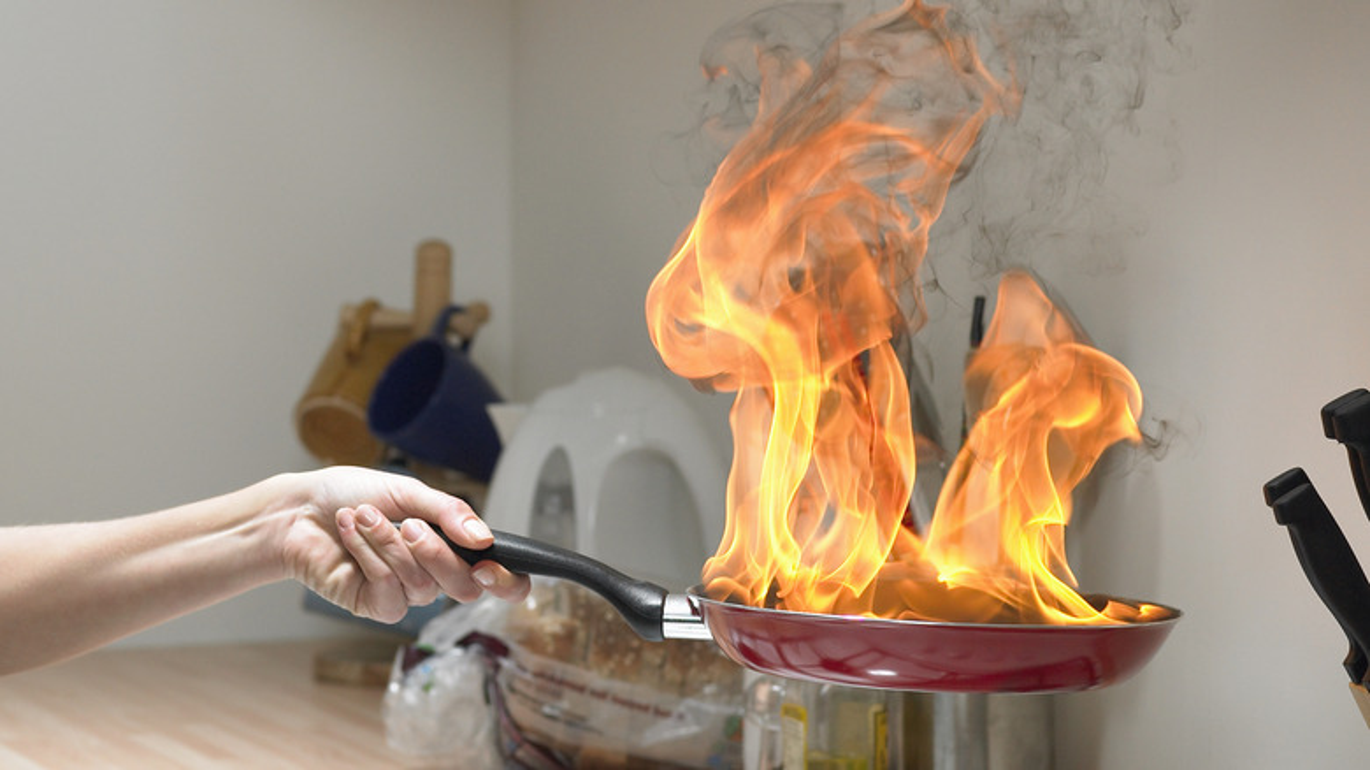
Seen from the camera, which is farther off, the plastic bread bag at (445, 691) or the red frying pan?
The plastic bread bag
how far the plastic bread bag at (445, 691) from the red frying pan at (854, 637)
2.2 ft
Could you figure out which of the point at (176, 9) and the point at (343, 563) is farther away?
The point at (176, 9)
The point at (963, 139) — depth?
4.2 ft
